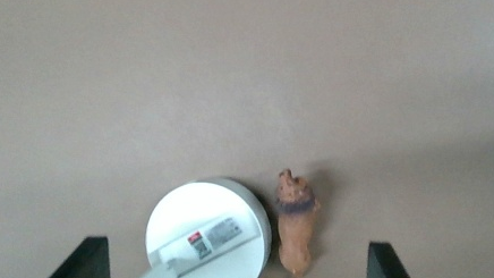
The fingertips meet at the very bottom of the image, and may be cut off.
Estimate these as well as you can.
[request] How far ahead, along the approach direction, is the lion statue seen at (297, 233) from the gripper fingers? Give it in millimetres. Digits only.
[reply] 209
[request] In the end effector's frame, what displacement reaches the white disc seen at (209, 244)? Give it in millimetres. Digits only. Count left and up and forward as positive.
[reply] 46, -100, 252
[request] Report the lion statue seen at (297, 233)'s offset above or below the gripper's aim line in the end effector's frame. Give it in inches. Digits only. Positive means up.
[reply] -2.8
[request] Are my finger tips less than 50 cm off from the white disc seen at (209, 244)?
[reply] Yep
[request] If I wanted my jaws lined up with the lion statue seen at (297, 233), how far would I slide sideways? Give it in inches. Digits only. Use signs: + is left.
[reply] -1.4
